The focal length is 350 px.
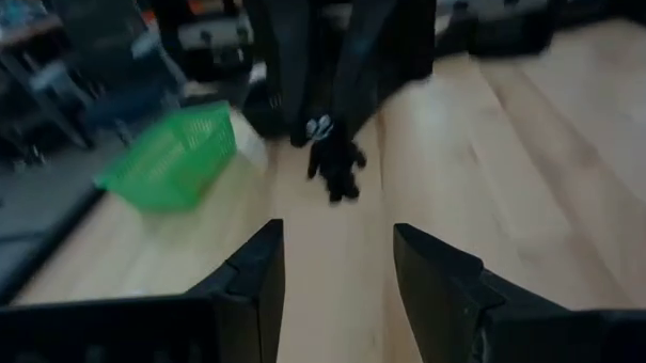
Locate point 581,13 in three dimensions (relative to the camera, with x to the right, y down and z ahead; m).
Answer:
(0.353, -0.230, 0.463)

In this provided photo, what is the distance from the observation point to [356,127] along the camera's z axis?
4.48 inches

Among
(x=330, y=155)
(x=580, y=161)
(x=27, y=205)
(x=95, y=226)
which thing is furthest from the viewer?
(x=27, y=205)

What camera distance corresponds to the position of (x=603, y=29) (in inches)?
17.52

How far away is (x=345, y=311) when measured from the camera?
24.2 centimetres

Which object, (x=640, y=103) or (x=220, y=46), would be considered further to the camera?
(x=640, y=103)

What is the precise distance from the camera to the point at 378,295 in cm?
24.4

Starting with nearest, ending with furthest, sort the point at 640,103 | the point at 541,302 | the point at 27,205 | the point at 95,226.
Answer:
the point at 541,302
the point at 640,103
the point at 95,226
the point at 27,205

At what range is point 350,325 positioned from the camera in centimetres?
23.2

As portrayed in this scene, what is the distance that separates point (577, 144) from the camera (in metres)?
0.299

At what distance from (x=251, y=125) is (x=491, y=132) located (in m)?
0.282

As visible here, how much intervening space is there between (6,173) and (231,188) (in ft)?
13.168

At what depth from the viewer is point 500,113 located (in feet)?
1.205

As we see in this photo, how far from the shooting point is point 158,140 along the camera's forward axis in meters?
0.467

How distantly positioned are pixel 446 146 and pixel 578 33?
0.962 ft

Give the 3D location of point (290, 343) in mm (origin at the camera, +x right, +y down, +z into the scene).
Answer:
(-22, 110, 235)

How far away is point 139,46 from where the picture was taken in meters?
1.824

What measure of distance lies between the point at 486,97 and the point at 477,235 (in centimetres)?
21.1

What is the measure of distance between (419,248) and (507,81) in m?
0.404

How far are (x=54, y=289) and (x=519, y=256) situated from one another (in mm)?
432

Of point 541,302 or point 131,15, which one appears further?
point 131,15

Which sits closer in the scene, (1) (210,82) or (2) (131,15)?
(1) (210,82)

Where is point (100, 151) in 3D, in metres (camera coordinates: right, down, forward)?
(-1.907, -0.261, 2.968)
